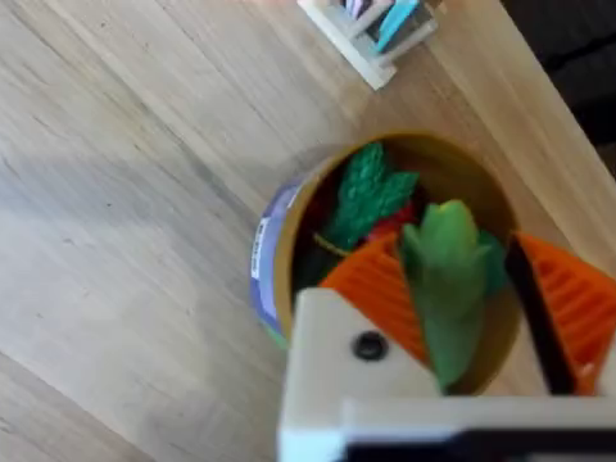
Is the point at x=272, y=140 nearer the camera than the point at x=417, y=81, or is it the reverse? Answer in a sentence.
Answer:
Weighing the point at x=272, y=140 against the point at x=417, y=81 for camera distance, the nearer is the point at x=272, y=140.
Need depth of the point at x=266, y=406 from the camera. I need it in centimeters. Answer in a sentence.
Answer:
From the viewpoint of this photo, the point at x=266, y=406 is 28.6 cm away.
what depth is the point at x=268, y=155 at
I need it in centimeters. Answer in a sentence.
Answer:
Along the camera's viewing axis, the point at x=268, y=155 is 29.5 cm out.
Can you measure the point at x=268, y=155 to the point at x=272, y=140 (centimeters)? Answer in a sentence.
Answer:
Measured in 3D, the distance from the point at x=268, y=155 to the point at x=272, y=140 is 1.0 cm.
Compute the norm of the vector from the point at x=266, y=406 to the point at x=263, y=232. I need it in centimeters. Answer in a sentence.
Answer:
The direct distance between the point at x=266, y=406 and the point at x=263, y=232 works out to 11.6 cm.
When you look at this picture and think about how far things are from the camera, which would you say is nearer, the point at x=516, y=333 or the point at x=472, y=140? Answer in a sentence.
Answer:
Between the point at x=516, y=333 and the point at x=472, y=140, the one that comes first in depth is the point at x=516, y=333.
Camera distance of the point at x=263, y=232 (centimeters)? Tell me briefly.
Answer:
The camera depth at the point at x=263, y=232 is 23.9 cm.
How far are the point at x=472, y=140 and the point at x=516, y=333 from each other (centimeters)? Answer in a sentence.
Answer:
The point at x=516, y=333 lies at a distance from the point at x=472, y=140 of about 17.6 cm.
